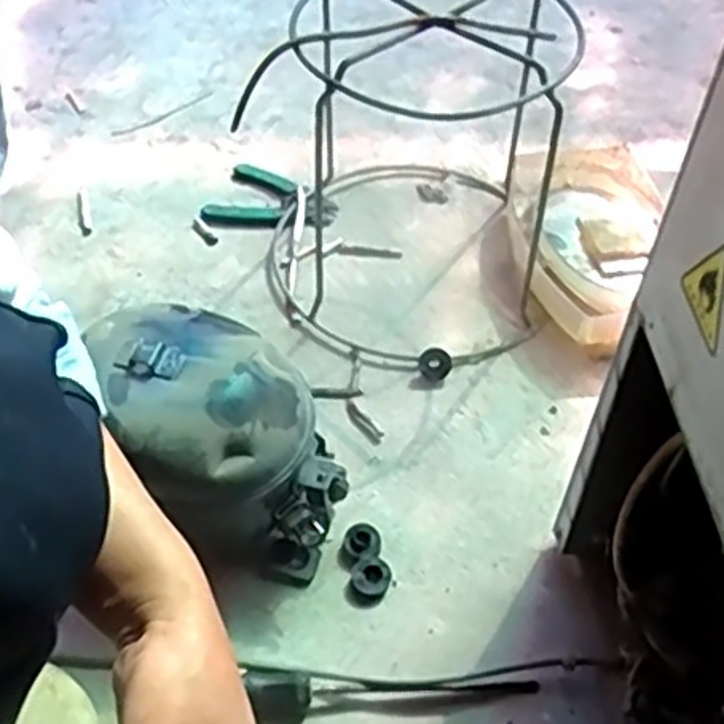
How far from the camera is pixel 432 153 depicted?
0.981 metres

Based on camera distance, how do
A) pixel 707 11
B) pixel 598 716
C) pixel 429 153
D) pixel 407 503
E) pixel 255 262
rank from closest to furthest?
1. pixel 598 716
2. pixel 407 503
3. pixel 255 262
4. pixel 429 153
5. pixel 707 11

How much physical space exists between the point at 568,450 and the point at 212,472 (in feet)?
1.044

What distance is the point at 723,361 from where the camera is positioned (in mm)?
382

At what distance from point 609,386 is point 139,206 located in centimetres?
56.3

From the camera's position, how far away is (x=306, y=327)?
80.6 centimetres

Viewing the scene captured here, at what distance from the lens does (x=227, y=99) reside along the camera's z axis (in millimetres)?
1048

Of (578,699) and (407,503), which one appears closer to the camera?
(578,699)

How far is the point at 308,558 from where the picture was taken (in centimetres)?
65.8

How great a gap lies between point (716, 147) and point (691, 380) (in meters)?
0.102

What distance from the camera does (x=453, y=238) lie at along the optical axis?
0.905 metres

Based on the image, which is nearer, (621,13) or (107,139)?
(107,139)

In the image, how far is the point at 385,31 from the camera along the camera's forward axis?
0.721m

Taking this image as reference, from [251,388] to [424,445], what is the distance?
0.669 ft

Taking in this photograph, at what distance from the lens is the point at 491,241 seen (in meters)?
0.893

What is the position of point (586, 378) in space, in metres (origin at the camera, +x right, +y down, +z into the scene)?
(0.193, 0.015, 0.780)

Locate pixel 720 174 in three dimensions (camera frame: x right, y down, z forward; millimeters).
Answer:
(148, -77, 378)

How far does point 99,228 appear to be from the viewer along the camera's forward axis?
89.3cm

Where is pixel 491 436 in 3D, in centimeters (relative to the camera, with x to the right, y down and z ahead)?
(10.6, 6.1, 73.5)

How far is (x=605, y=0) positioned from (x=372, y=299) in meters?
0.683

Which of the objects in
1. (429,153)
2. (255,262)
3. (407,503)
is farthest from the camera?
(429,153)

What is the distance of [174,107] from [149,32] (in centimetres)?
14.5

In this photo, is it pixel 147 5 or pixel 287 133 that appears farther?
pixel 147 5
